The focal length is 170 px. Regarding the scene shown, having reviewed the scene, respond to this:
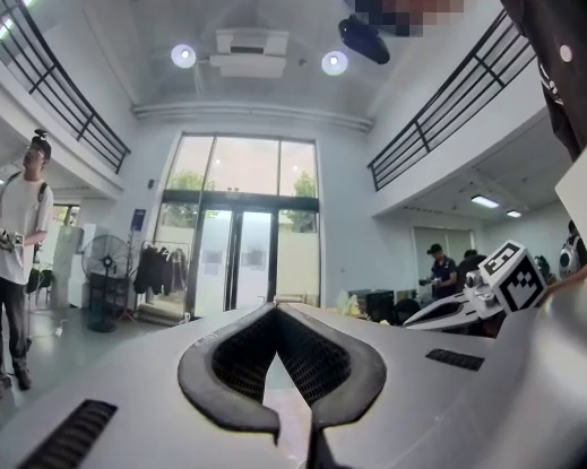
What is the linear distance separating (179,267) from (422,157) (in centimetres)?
453.9

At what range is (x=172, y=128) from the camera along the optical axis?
122.50 inches

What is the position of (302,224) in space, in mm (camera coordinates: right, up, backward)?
(193, 212, -3594)

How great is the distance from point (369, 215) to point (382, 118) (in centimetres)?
236.3

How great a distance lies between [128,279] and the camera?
2192 millimetres

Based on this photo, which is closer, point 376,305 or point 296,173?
point 376,305

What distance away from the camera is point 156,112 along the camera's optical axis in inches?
107.58

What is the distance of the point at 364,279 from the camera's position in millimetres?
3362

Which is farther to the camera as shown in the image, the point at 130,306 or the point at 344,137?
the point at 344,137

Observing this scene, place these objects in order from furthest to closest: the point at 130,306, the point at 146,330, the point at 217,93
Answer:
the point at 217,93 > the point at 130,306 > the point at 146,330

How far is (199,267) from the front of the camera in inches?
116.52

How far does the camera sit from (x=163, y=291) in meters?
2.279

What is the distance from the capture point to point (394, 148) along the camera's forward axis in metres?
3.174

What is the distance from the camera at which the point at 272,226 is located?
341.8 centimetres

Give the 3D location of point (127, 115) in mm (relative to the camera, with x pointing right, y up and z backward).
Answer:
(-3864, 2765, -2364)

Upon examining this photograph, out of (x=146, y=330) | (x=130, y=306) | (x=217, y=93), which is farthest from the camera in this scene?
(x=217, y=93)

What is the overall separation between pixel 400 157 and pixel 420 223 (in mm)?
1916

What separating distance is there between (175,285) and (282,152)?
3.628m

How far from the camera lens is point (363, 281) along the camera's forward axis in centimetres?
334.6

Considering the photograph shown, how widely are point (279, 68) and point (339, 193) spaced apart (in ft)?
9.839

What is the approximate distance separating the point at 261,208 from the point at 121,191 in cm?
315.3

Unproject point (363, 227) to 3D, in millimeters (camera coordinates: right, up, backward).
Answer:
(1500, 131, -3590)
